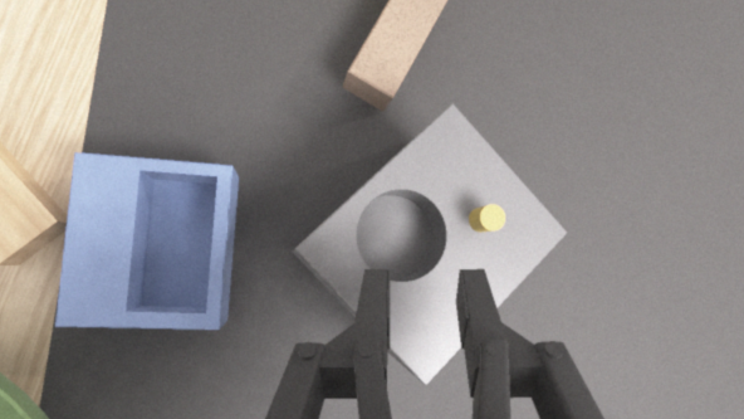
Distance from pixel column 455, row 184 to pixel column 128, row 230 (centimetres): 12.9 centimeters
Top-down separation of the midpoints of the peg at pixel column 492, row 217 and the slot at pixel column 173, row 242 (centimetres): 11.8 centimeters
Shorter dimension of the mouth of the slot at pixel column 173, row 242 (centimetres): 3.0 centimeters
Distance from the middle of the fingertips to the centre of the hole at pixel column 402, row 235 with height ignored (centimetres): 1.7 centimeters
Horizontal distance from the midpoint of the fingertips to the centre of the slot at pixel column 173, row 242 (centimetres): 8.7 centimeters
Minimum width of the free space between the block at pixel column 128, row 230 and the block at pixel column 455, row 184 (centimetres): 2.7 centimeters
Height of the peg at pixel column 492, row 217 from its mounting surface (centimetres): 1.2 centimeters
